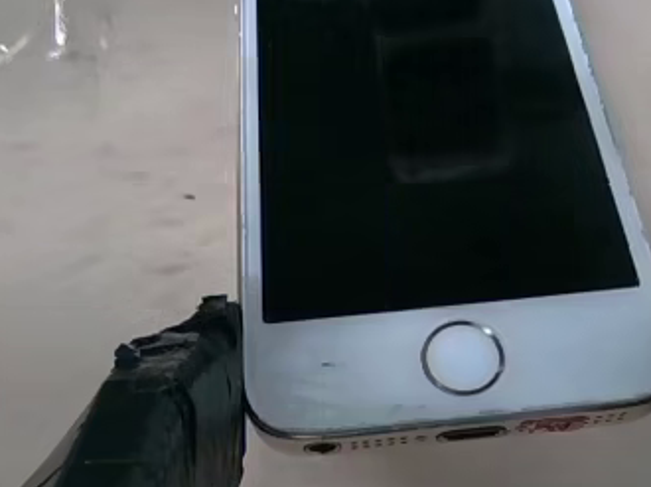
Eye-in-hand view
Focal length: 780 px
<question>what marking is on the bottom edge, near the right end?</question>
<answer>there's a reddish smudge over the small holes there.</answer>
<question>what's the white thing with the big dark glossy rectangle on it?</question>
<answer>it's a white smartphone with its screen off.</answer>
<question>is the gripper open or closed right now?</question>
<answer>i can't tell, since only one dark finger is in view.</answer>
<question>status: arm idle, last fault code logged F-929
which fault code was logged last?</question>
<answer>F-929</answer>
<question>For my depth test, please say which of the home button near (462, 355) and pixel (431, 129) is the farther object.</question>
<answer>Pixel (431, 129)</answer>
